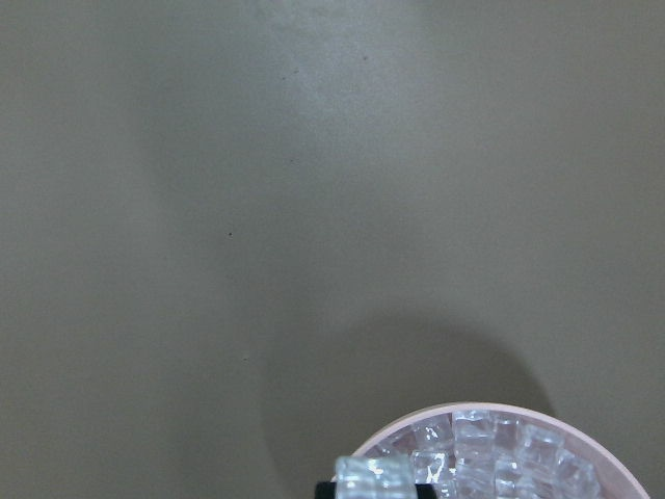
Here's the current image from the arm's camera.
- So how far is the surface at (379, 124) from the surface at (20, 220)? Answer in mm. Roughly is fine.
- 299 mm.
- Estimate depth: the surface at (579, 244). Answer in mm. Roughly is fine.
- 356 mm.
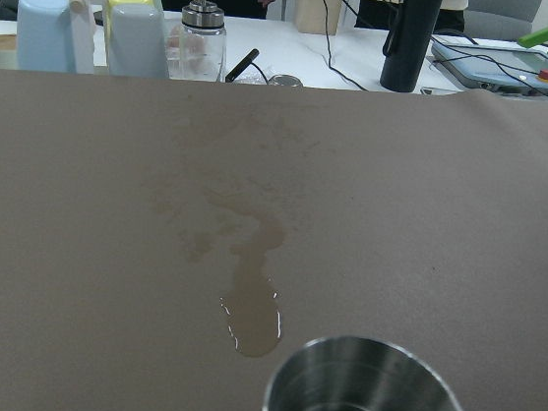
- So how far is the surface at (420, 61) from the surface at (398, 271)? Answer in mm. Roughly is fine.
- 656 mm.
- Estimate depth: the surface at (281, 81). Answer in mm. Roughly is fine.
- 706 mm.
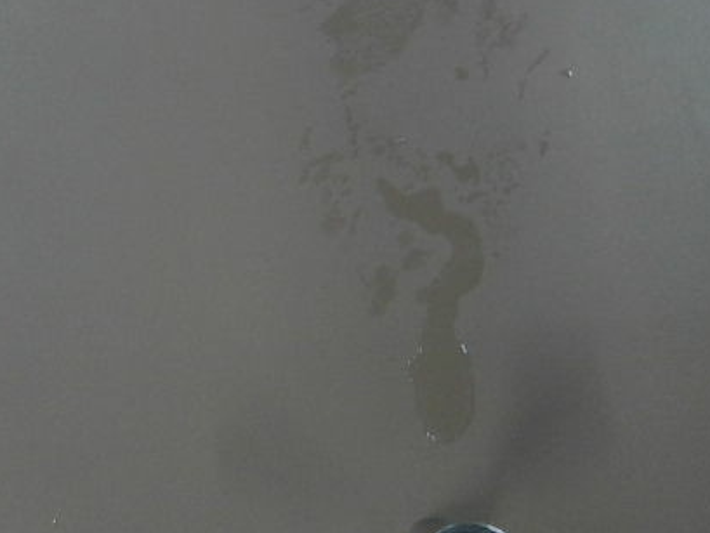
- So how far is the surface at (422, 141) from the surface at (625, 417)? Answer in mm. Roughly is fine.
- 202 mm.
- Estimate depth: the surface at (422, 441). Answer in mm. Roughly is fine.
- 460 mm.
